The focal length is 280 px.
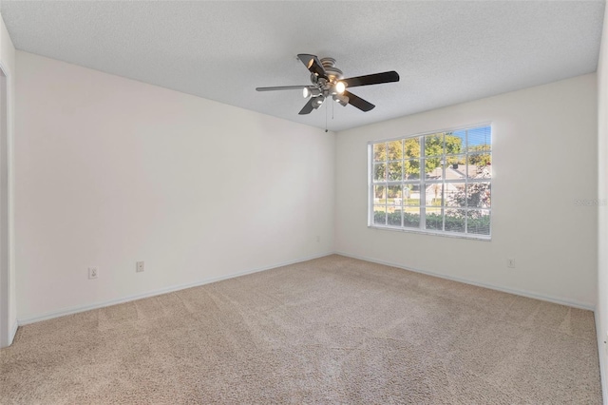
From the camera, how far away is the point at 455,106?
392cm

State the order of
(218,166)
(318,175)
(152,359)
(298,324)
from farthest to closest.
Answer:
(318,175) > (218,166) > (298,324) > (152,359)

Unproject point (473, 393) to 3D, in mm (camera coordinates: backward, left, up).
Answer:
(-1699, -1045, -1174)

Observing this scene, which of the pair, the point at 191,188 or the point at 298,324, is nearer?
the point at 298,324

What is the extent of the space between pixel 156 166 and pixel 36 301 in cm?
173

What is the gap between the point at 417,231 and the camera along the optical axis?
14.4ft

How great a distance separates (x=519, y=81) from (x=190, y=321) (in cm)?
434

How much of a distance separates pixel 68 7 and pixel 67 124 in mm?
1241

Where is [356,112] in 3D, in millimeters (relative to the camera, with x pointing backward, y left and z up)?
(-4195, -802, 1366)

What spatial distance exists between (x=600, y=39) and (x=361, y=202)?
137 inches

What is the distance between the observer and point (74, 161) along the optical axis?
111 inches

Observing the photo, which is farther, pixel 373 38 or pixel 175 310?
pixel 175 310

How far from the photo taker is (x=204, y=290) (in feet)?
11.6

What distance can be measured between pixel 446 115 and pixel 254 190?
3.07 meters

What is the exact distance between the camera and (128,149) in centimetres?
315

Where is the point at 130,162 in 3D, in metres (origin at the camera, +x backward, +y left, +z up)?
(-3.17, 1.99, 0.46)

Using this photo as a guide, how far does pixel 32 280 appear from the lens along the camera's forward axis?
8.59 feet

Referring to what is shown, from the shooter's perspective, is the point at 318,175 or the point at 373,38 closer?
the point at 373,38

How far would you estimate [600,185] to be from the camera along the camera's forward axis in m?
2.30

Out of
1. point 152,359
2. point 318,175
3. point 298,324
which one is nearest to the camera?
point 152,359

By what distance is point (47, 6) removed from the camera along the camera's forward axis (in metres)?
1.94

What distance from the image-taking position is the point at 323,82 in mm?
2402

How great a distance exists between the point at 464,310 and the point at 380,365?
4.86 ft
